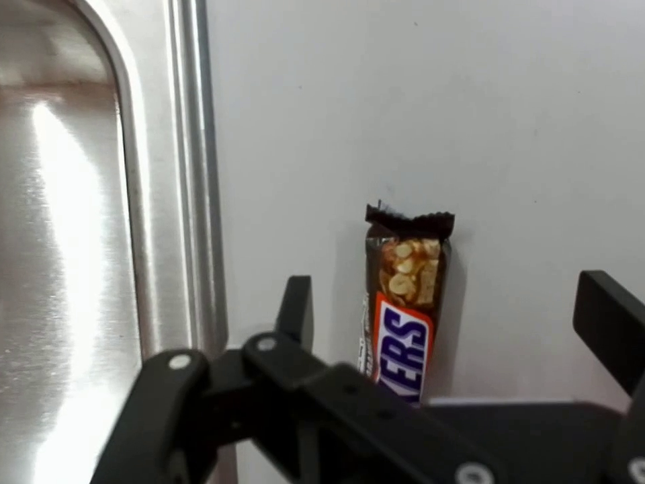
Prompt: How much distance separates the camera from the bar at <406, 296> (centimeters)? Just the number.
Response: 17.7

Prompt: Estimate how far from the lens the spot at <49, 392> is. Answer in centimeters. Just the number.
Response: 32.2

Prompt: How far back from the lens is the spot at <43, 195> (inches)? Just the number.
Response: 11.8

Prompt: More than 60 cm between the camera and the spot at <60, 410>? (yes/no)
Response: No.

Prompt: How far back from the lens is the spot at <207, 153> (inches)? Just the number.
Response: 7.6

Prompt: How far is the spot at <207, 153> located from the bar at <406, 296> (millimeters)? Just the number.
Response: 94

